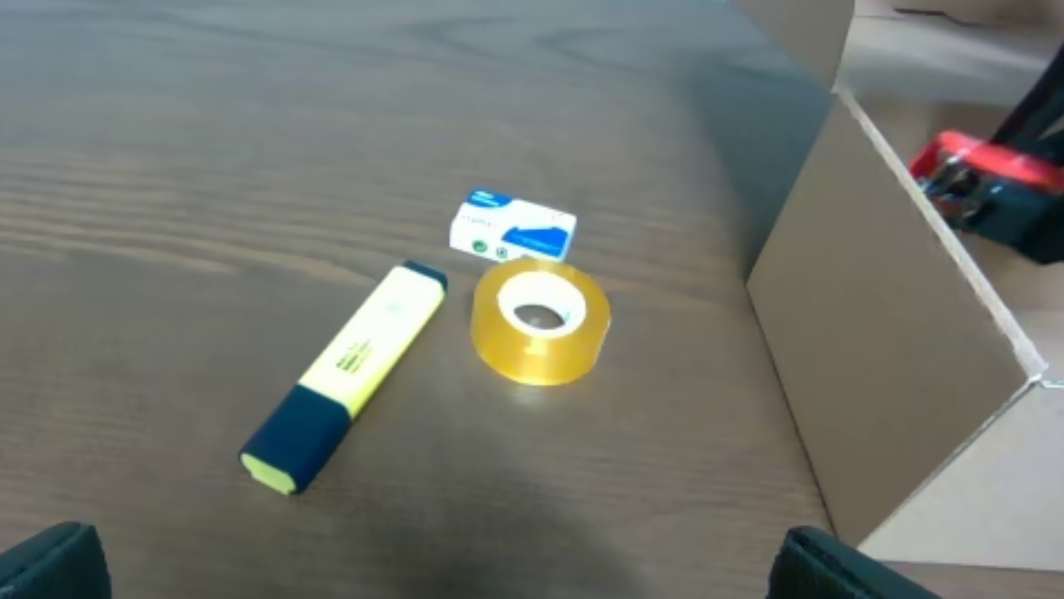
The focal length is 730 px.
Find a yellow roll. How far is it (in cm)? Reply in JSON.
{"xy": [533, 355], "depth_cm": 28.1}
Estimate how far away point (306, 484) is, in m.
0.24
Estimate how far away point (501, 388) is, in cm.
28.6
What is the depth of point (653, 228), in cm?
36.2
